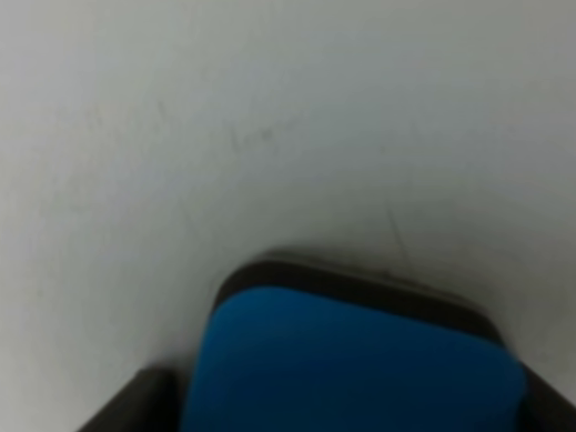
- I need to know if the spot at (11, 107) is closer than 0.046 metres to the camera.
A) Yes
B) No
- B
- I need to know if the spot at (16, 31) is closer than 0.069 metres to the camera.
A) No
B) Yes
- A
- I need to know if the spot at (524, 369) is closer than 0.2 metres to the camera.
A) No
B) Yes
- B
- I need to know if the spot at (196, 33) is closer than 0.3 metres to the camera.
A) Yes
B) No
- A
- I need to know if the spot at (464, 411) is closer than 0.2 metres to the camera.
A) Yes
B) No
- A
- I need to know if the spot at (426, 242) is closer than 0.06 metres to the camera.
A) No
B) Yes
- A
